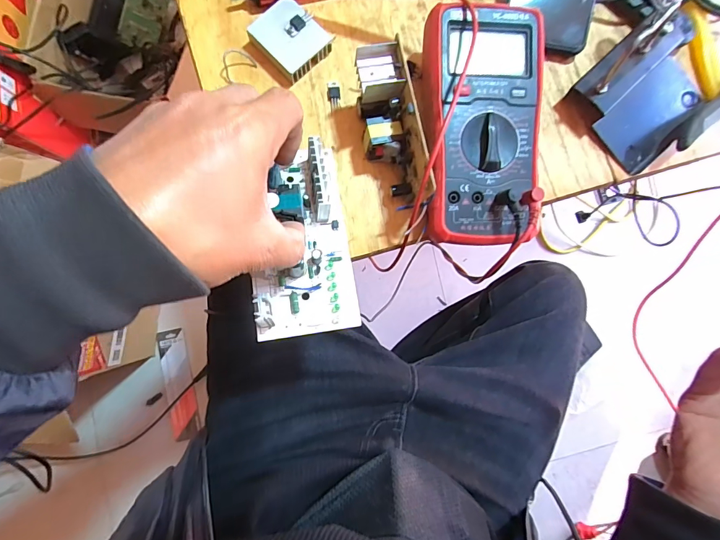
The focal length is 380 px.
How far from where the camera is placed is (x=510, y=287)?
0.535m

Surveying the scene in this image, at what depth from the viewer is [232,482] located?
36.7 centimetres

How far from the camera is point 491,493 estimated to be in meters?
0.411

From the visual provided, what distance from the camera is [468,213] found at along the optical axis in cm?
29.3

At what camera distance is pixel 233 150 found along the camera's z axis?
0.172m

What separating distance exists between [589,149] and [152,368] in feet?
2.860

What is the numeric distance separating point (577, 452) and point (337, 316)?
93.5 cm

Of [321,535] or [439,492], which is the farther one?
[439,492]

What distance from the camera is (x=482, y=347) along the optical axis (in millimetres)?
489

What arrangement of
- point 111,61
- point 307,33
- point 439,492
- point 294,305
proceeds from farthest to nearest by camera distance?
point 111,61 → point 439,492 → point 307,33 → point 294,305

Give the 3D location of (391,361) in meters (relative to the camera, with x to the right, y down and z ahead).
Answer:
(0.036, 0.104, 0.429)

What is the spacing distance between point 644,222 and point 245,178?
3.216 ft

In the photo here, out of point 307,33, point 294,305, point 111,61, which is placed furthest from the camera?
point 111,61

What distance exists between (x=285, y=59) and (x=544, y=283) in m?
0.426

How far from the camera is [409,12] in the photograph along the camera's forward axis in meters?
0.340

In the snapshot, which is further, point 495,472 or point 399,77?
point 495,472

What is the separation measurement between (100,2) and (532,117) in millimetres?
931

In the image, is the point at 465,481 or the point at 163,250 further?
the point at 465,481

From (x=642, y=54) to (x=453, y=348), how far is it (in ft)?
1.156

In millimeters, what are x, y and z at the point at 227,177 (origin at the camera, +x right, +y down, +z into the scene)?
(-59, -41, 171)

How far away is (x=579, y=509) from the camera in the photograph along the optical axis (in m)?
0.846

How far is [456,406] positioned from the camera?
0.427m

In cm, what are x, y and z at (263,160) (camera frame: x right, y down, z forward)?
(-4.7, -5.3, 18.8)
